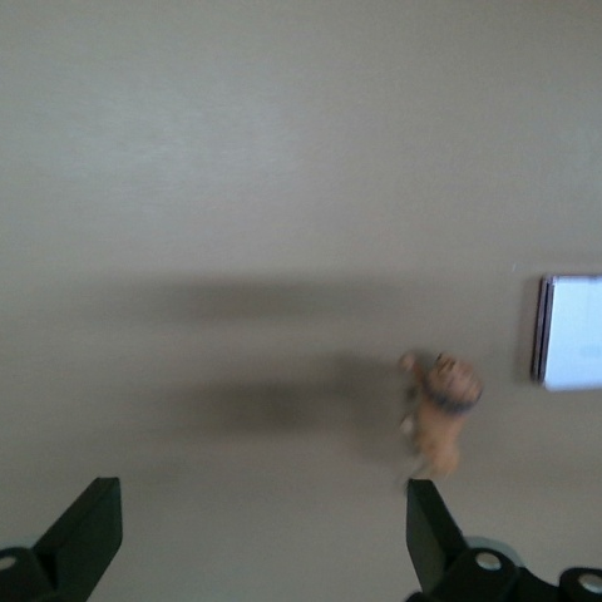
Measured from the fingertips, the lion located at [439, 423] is 20 centimeters away.
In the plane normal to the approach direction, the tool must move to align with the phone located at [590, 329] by 24 centimeters right and 3 centimeters up.
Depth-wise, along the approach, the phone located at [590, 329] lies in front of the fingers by 22 centimeters.
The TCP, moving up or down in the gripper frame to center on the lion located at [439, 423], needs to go 3 centimeters down.
